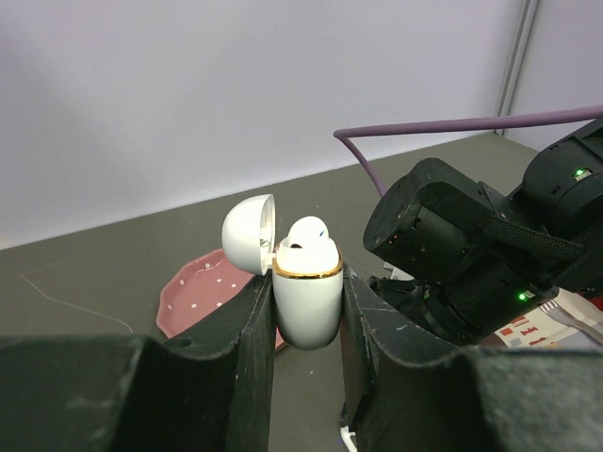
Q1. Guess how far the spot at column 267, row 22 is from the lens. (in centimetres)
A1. 61.6 cm

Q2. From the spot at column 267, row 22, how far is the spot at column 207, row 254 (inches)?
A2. 15.9 in

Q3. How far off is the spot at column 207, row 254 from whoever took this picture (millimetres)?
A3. 519 mm

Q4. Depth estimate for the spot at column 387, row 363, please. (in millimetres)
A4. 55 mm

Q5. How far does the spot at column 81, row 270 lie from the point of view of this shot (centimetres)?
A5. 53.9 cm

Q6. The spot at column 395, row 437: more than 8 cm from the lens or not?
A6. nope

